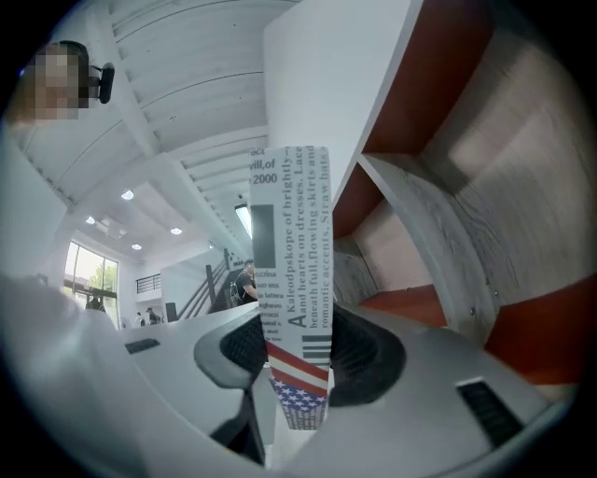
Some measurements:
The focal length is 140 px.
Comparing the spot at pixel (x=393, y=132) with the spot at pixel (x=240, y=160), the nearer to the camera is the spot at pixel (x=393, y=132).
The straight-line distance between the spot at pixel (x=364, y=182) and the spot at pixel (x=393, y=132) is 9 centimeters.
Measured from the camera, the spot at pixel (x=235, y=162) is 174 centimeters away.
